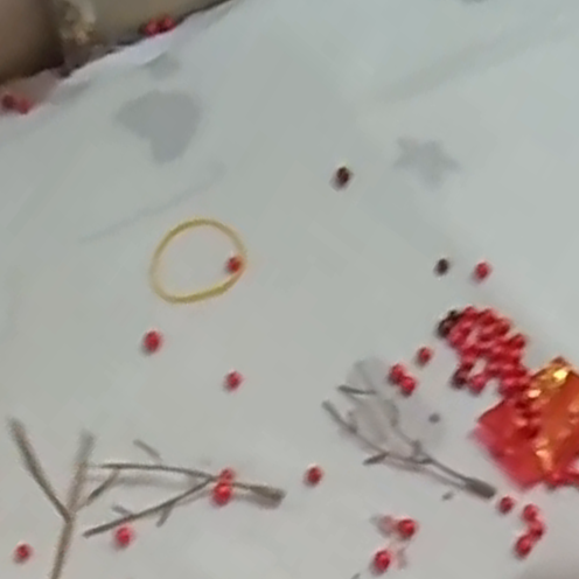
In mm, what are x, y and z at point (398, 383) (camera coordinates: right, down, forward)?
(50, 43, 423)

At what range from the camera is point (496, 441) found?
0.407 metres

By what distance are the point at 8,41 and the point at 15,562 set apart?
27.9 centimetres

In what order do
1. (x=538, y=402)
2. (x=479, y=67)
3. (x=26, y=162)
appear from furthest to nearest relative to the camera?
(x=479, y=67)
(x=26, y=162)
(x=538, y=402)

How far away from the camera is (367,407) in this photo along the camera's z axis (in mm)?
412

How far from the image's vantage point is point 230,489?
390 millimetres

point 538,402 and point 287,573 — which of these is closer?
point 287,573

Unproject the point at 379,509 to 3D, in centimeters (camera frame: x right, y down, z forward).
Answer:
(3.8, 9.3, 38.9)

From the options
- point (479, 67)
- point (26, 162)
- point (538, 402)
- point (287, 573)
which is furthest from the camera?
point (479, 67)

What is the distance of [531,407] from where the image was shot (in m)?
0.420

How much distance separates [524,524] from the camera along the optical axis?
38.6 centimetres

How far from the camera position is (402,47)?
558mm

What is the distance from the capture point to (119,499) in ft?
1.271

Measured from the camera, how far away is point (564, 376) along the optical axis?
0.423m

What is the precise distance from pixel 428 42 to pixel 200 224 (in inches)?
7.99

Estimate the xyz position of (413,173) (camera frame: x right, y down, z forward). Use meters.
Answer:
(0.066, -0.061, 0.491)

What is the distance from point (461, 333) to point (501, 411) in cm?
4.3

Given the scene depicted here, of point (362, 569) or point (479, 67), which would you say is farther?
point (479, 67)

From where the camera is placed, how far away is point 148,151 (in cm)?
50.0

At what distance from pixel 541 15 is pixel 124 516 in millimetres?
407

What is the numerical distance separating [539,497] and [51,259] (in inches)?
10.37

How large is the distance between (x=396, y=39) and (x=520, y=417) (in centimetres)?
25.6

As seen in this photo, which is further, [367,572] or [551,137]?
[551,137]
